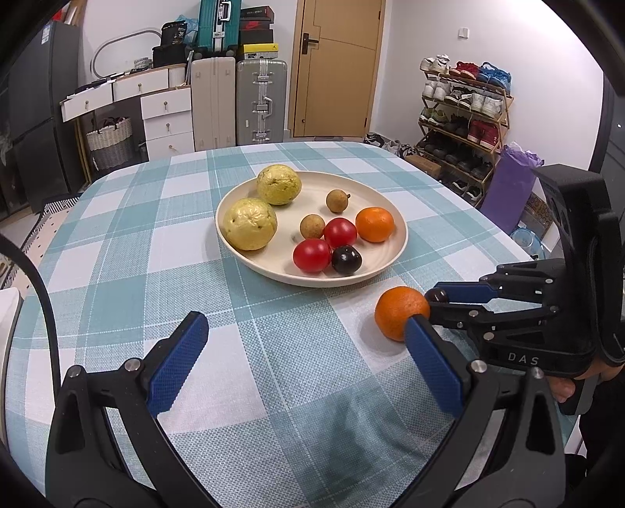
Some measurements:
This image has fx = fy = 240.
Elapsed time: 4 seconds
> I'm trying to tell which is farther from the camera, the spot at pixel 316,104 or the spot at pixel 197,116. Return JSON.
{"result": "spot at pixel 316,104"}
> Along the viewing direction, how far away is the door at 335,67, in feet? Return JSON.
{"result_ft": 7.4}
> Which one is closer up, the spot at pixel 365,110 or the shoe rack at 464,117? Return JSON.
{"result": "shoe rack at 464,117"}
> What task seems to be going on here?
Moving fruit with hand-held grippers
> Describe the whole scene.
A table with a blue and white checked cloth holds a cream plate of round fruits, and an orange one sits on the cloth between the jaws of a gripper. Another black gripper is held by a hand on the right. Behind the table are suitcases, white drawers, a wooden door and a rack full of shoes.
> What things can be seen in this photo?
A plate of fruit, a loose orange fruit, a checked tablecloth, black grippers with blue pads, suitcases, drawers, a door, a shoe rack and a purple bag.
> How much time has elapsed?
4 seconds
